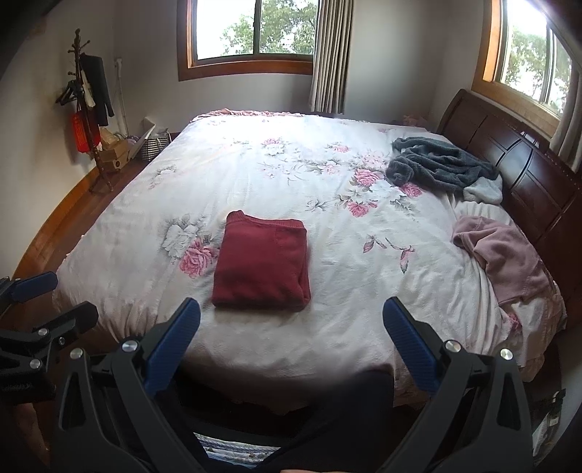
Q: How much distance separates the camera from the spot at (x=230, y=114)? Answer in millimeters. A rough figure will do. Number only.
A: 1470
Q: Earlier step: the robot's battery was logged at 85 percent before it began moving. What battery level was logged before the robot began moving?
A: The battery level was logged at 85 percent.
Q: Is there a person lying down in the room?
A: No, nobody is.
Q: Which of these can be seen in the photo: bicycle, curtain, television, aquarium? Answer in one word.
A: Curtain
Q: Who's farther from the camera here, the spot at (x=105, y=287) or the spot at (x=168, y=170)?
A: spot at (x=168, y=170)
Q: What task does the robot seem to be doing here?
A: It seems to be folding a dark red cloth.
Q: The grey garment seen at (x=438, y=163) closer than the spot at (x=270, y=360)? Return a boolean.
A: False
